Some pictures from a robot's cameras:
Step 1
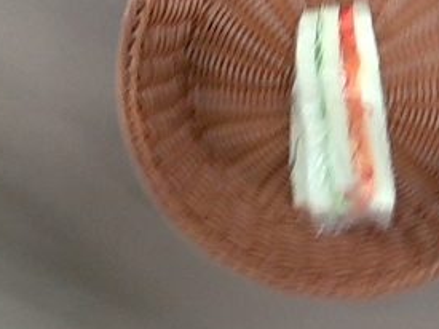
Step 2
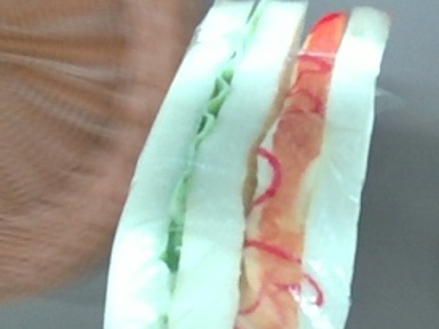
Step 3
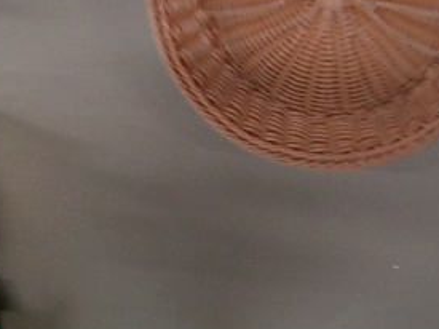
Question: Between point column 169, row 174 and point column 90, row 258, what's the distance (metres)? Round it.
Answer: about 0.14 m

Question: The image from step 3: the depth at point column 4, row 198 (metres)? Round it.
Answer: about 0.68 m

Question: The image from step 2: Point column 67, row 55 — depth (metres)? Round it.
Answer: about 0.34 m

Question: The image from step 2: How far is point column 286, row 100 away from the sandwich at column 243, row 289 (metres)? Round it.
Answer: about 0.05 m

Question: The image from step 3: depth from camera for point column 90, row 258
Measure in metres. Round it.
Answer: about 0.68 m

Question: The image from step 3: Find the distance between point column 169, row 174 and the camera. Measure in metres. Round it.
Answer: about 0.63 m

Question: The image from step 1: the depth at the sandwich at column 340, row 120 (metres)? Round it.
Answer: about 0.36 m

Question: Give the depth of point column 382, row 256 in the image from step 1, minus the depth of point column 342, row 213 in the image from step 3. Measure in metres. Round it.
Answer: -0.16 m

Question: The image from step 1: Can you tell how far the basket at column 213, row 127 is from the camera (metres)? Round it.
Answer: about 0.46 m

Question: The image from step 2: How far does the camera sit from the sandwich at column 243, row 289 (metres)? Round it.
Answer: about 0.11 m

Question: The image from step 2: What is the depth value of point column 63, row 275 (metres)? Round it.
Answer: about 0.33 m

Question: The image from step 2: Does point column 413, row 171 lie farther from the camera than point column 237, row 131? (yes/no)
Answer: yes

